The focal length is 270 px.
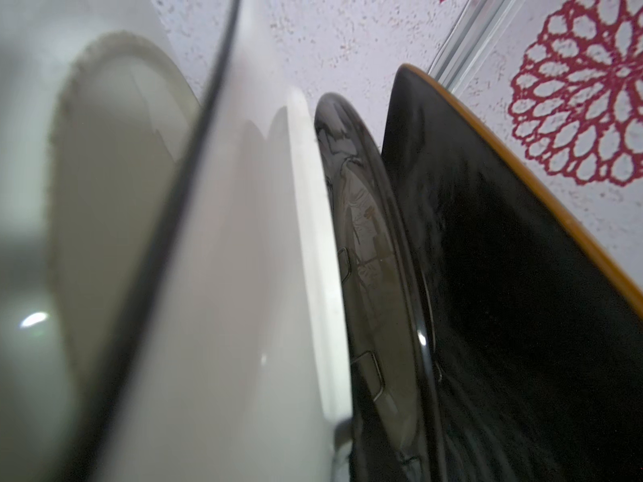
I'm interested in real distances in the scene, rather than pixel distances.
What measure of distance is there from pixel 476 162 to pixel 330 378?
10.5 cm

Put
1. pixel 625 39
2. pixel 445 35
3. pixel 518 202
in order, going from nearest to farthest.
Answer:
pixel 518 202
pixel 625 39
pixel 445 35

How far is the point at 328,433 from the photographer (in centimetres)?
6.7

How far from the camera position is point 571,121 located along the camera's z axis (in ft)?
0.96

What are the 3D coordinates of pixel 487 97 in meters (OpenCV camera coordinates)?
(0.235, -0.190, 0.366)

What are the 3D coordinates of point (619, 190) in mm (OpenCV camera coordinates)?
(311, -49, 265)

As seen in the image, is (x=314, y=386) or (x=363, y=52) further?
(x=363, y=52)

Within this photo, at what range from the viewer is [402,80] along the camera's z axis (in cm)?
16.1

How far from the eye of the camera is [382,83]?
0.39 meters

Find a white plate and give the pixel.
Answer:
[249,251]

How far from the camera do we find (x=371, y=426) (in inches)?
2.61

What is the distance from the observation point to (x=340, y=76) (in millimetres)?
359

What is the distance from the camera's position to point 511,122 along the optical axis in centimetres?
34.3

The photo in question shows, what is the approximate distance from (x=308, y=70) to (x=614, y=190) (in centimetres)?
36.6

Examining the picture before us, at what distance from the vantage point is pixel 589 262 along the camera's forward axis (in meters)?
0.08

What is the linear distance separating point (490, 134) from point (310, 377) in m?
0.11

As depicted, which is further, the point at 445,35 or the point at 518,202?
the point at 445,35
